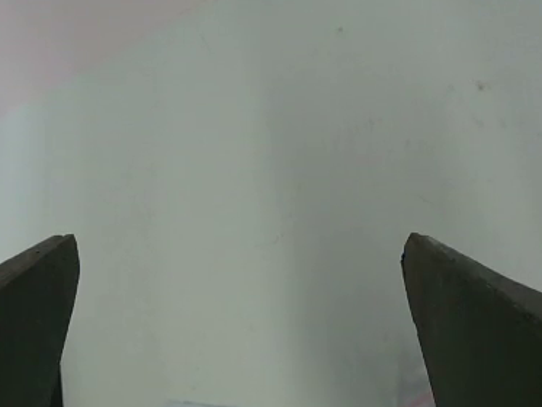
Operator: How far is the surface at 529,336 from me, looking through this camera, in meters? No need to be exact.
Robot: 0.09 meters.
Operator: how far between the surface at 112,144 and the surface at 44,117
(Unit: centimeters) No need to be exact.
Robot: 15 centimeters.
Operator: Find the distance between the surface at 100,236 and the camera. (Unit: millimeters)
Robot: 618 millimeters.
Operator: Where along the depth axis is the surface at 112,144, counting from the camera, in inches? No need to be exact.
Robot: 26 inches.
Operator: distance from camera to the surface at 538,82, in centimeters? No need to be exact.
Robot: 44 centimeters.
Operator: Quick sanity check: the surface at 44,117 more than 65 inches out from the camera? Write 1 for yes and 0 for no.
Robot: 0
